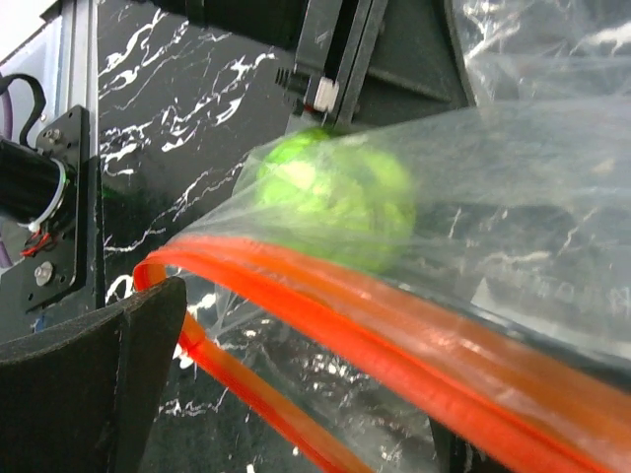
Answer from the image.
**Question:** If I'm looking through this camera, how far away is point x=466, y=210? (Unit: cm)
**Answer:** Roughly 18.0 centimetres.

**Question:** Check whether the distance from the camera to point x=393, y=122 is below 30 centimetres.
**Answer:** Yes.

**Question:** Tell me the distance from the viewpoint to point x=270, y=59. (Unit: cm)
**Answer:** Roughly 28.2 centimetres from the viewpoint.

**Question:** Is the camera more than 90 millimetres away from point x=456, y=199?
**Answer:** Yes.

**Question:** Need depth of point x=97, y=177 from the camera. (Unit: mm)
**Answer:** That's 337 millimetres.

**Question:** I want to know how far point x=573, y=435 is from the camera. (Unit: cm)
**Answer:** Approximately 6.1 centimetres.

